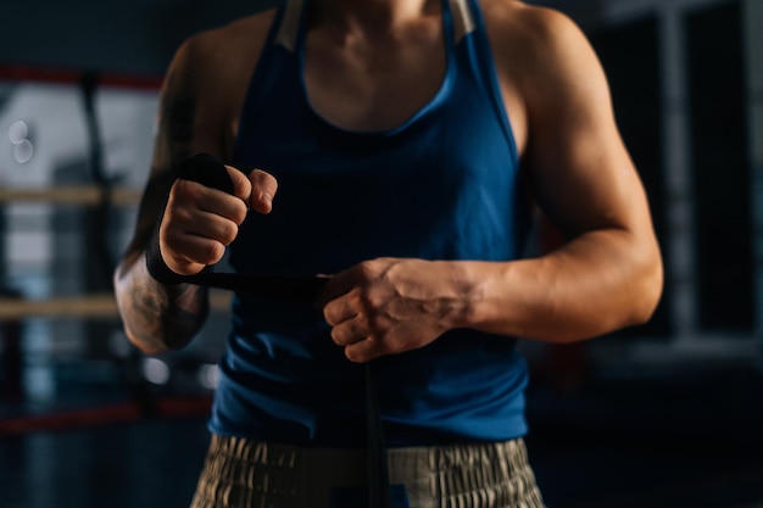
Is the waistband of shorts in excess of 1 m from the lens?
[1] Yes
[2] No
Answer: 1
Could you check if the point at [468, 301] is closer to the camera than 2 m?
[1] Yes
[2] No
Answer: 1
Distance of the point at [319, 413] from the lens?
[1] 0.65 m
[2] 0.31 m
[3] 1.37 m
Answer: 3
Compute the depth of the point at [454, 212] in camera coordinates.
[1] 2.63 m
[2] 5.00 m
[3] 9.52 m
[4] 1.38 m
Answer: 4
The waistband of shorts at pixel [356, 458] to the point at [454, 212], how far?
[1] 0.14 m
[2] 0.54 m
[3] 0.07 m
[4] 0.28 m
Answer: 4
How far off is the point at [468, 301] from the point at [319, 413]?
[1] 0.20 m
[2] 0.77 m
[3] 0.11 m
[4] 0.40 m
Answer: 1
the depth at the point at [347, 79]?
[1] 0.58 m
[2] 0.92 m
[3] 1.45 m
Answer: 3
